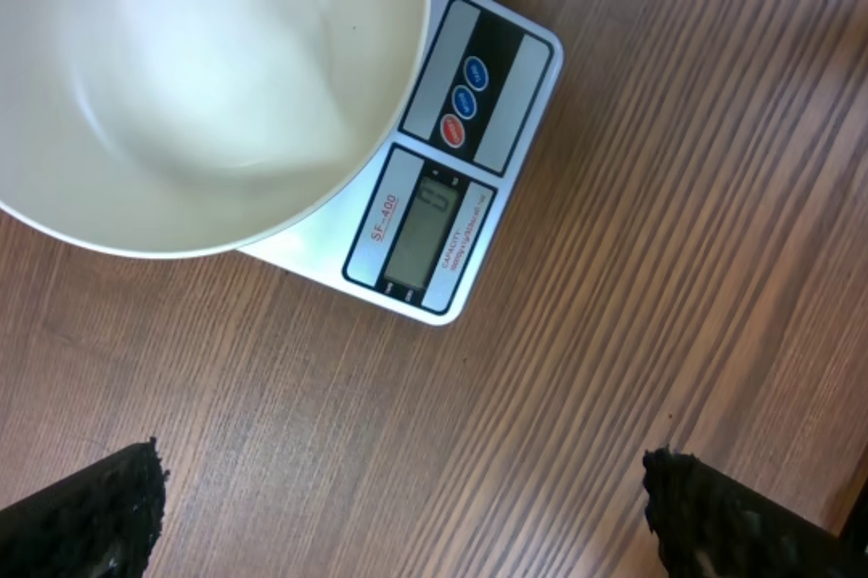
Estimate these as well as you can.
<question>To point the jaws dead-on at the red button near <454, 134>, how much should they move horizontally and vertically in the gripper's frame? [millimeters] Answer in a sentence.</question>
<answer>To line the gripper up with the red button near <454, 134> in its own frame, it should move 17 mm to the right and 30 mm up.</answer>
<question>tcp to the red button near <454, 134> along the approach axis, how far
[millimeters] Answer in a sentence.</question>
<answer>The axial distance from the jaws to the red button near <454, 134> is 184 mm.</answer>
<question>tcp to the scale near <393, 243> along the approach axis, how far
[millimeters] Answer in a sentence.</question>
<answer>The axial distance from the jaws to the scale near <393, 243> is 164 mm.</answer>
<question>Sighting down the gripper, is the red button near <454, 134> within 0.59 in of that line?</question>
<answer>No.</answer>
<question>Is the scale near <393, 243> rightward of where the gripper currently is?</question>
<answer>No.</answer>
